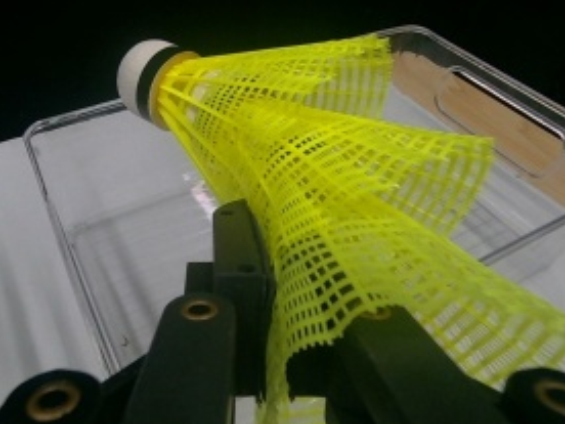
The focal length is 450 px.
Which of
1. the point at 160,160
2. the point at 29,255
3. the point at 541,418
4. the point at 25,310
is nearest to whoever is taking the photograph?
the point at 541,418

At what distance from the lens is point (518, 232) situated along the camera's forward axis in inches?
11.73

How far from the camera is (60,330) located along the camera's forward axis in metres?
0.21

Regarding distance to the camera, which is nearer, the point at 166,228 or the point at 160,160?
the point at 166,228

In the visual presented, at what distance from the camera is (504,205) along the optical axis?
1.029 feet

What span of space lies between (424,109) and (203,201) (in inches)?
8.17

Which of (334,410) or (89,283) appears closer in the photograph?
(334,410)

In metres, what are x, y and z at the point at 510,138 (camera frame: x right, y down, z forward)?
(0.164, -0.054, 0.348)

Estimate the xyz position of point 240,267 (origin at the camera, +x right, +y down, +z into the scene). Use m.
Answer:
(-0.008, 0.010, 0.078)

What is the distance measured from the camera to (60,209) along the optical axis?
261 millimetres

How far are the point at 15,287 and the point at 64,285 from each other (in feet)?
0.09

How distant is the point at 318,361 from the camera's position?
73mm

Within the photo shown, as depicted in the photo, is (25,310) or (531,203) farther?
(531,203)

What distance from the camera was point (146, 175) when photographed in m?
0.29

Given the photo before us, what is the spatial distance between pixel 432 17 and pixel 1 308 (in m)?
1.44

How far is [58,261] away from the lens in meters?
0.24

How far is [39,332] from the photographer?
0.686 ft

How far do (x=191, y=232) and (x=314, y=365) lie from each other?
20.0cm

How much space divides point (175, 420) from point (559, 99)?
1646 mm

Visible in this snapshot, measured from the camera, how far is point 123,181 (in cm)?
28.4

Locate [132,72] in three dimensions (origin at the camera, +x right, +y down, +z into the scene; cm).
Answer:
(-4.9, -4.5, 13.8)

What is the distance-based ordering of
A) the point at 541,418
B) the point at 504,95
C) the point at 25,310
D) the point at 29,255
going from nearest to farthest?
the point at 541,418
the point at 25,310
the point at 29,255
the point at 504,95

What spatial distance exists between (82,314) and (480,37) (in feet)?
4.66
